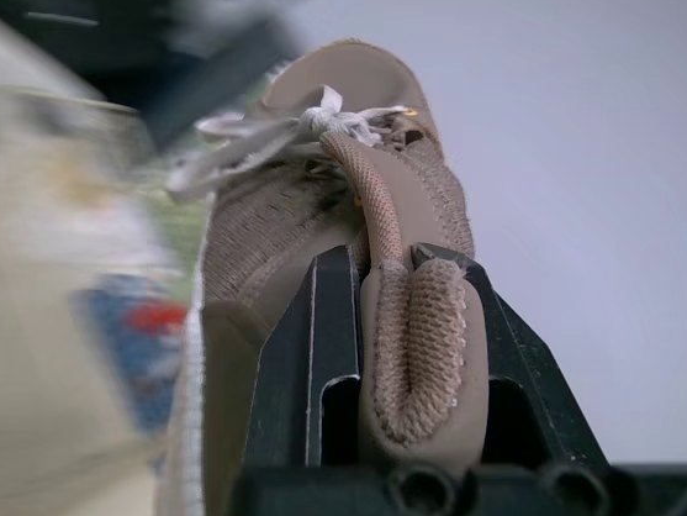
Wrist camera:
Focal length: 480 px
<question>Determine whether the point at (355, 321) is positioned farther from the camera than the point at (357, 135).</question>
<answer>no</answer>
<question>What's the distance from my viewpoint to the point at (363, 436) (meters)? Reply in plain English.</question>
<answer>The camera is 0.062m from the point at (363, 436).</answer>
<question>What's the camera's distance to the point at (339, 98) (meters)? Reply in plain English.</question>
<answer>I'd say 0.146m.</answer>
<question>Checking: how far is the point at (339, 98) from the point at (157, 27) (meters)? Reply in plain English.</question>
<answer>It comes to 0.891m.</answer>
